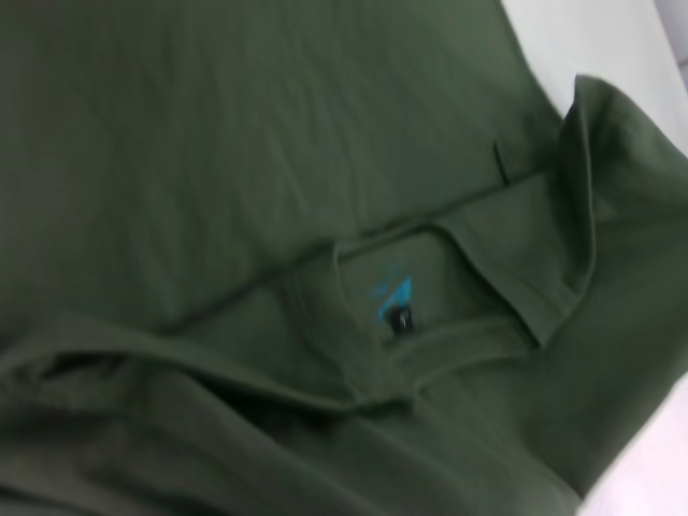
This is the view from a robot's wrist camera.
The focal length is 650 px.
viewer distance to the label at (401, 318): 0.372 m
sensor-to-shirt at (215, 160) distance: 0.316 m
point (493, 285) camera range: 0.418 m
